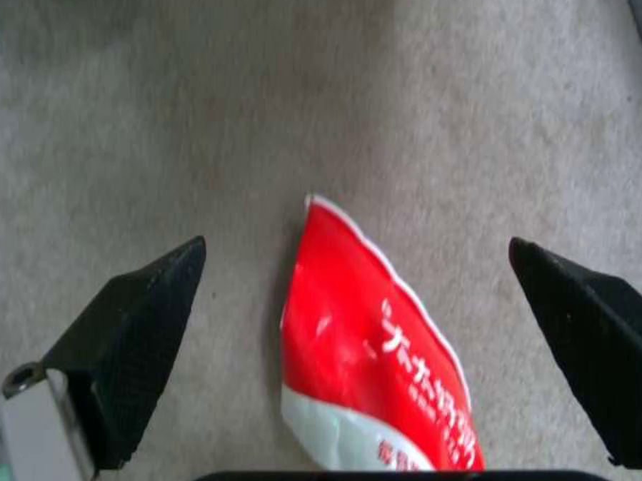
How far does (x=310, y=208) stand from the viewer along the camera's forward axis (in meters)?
0.218

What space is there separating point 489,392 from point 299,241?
18.4cm

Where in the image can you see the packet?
(369, 341)

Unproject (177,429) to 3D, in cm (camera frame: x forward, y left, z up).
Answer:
(19.1, 7.8, -7.8)

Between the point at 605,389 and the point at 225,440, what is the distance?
0.183 m

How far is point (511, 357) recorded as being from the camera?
0.285 m

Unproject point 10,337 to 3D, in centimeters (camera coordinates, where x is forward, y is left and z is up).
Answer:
(17.1, 15.1, -3.6)

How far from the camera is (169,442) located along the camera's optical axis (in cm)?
19.0

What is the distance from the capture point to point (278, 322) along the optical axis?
216mm

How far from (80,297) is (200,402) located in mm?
75

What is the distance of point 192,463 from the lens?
0.195 meters

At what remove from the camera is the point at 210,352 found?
199mm

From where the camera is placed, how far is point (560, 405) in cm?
30.6

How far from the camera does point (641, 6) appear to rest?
1.232 ft
